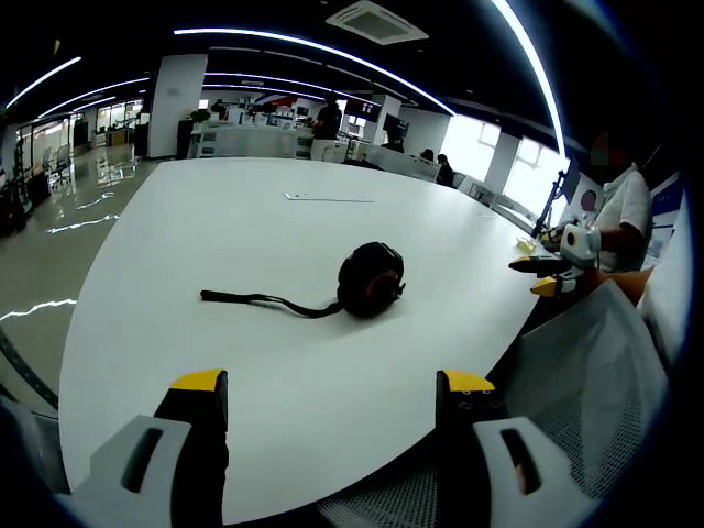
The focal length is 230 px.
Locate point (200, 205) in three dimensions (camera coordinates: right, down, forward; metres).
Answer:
(-0.331, -0.147, 0.453)

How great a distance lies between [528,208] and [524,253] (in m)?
4.892

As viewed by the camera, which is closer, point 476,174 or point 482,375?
point 482,375

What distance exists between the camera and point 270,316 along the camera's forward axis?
0.862 ft

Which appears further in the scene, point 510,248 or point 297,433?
point 510,248

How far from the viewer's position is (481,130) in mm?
4528

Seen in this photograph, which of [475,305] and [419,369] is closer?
[419,369]

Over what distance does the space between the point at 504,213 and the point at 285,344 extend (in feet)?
11.667

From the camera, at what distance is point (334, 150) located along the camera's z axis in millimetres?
2904

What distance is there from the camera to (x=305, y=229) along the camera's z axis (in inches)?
18.23

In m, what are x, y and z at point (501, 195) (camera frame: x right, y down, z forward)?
(3.745, -1.733, 4.385)

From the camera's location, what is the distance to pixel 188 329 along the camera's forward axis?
0.210 m

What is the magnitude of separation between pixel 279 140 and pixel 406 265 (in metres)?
1.008

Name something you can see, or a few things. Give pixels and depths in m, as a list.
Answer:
- tape measure [371,278]: 0.270 m

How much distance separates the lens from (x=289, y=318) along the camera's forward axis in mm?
268

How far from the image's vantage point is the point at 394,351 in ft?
0.861

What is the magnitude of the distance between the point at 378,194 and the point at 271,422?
83.5 cm

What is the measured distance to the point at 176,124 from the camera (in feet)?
10.191
